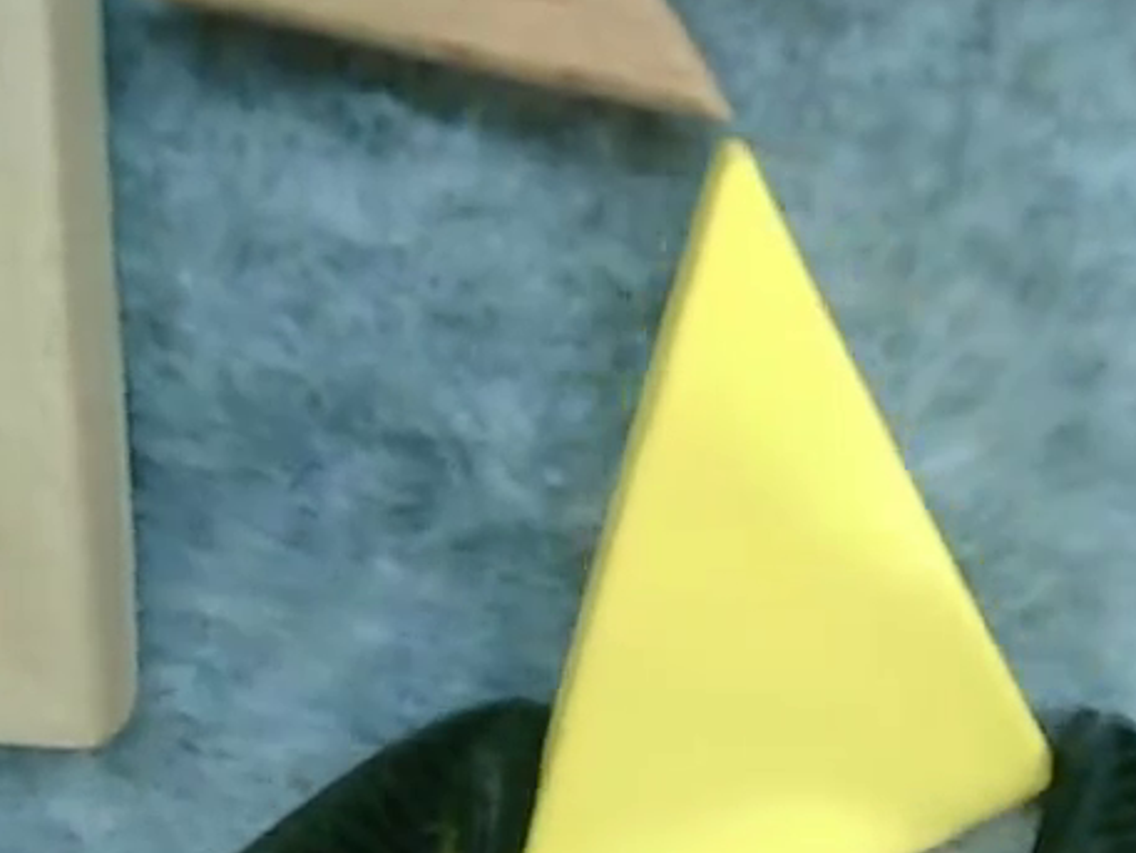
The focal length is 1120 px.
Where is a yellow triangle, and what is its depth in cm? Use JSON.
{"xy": [794, 712], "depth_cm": 10.4}
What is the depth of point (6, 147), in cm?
9.1
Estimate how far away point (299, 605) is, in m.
0.112
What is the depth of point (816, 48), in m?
0.095
